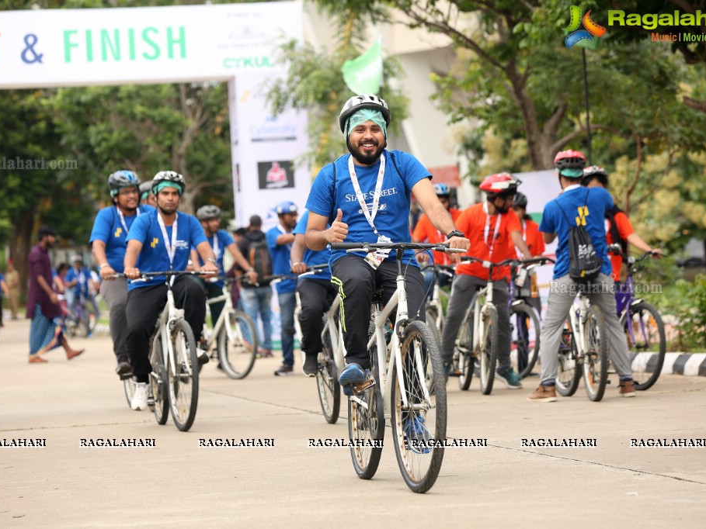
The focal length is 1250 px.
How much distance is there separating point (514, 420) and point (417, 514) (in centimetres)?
365

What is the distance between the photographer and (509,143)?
30.6 meters

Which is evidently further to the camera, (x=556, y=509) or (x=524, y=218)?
(x=524, y=218)

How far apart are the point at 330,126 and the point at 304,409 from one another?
38.7 feet

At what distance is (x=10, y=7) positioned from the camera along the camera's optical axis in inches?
1595

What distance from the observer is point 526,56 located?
16.7m

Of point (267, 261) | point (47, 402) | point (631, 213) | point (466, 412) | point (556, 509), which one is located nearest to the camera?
point (556, 509)

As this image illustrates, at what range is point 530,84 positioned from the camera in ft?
57.9

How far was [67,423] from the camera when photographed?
10.4m

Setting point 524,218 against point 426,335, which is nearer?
point 426,335

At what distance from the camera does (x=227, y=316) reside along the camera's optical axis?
15046mm

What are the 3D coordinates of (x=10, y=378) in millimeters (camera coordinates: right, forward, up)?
(-4407, 16060, -1474)

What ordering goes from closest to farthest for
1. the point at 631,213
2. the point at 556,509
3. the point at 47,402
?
the point at 556,509 → the point at 47,402 → the point at 631,213

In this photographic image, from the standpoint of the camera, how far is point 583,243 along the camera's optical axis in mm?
10204

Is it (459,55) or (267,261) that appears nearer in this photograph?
(267,261)

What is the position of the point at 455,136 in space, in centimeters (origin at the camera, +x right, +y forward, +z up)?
(271, 3303, 340)

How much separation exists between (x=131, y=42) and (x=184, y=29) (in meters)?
0.85

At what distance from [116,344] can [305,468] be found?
470cm

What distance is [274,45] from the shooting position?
20.3 meters

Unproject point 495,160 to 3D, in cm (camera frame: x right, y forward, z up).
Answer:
(353, 3088, 256)

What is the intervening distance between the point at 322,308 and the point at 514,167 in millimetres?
20995

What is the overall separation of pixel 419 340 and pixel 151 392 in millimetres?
5371

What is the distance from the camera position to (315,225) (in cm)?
705
